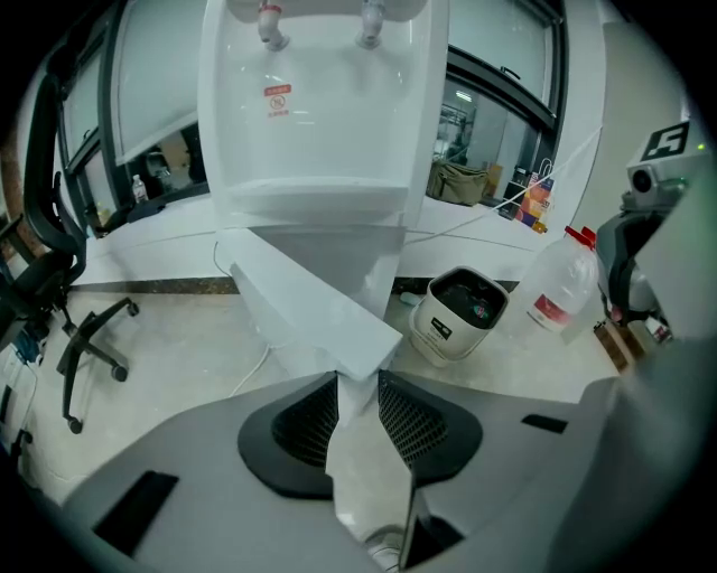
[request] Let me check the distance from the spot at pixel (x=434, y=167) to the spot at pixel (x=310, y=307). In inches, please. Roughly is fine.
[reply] 28 inches
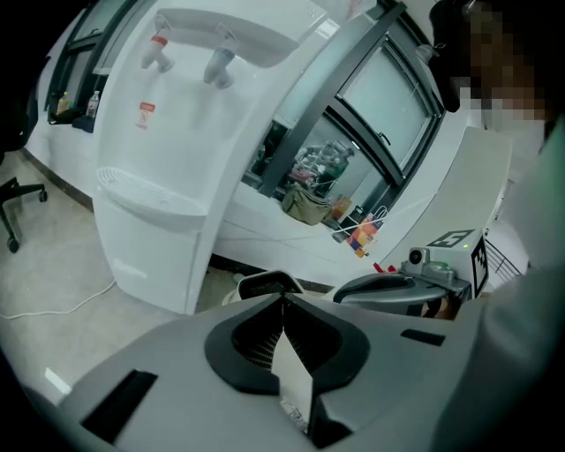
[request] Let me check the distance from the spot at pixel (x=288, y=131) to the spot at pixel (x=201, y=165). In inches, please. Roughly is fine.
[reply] 26 inches
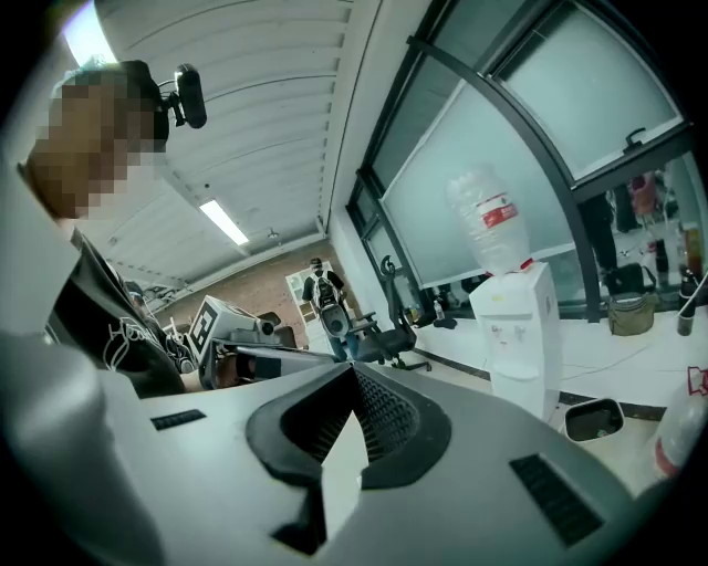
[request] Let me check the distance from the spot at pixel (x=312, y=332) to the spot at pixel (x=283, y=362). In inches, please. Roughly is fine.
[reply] 124 inches
